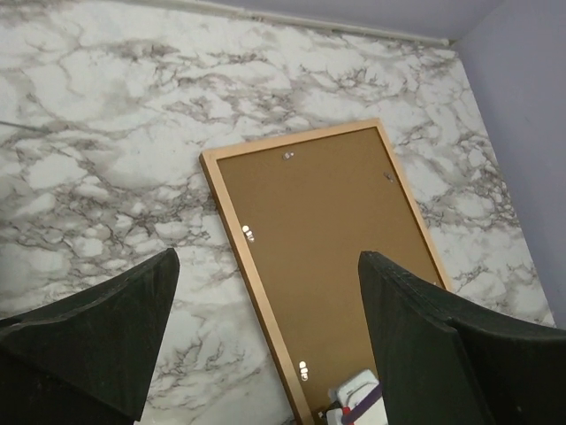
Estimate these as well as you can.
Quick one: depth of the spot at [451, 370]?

7.1 cm.

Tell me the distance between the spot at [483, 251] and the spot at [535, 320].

18.0 cm.

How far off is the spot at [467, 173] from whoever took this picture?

71.4 cm.

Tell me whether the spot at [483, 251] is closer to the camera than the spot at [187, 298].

No.

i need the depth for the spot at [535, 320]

68.4 cm.

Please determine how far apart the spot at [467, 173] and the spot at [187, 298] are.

60.8 cm.

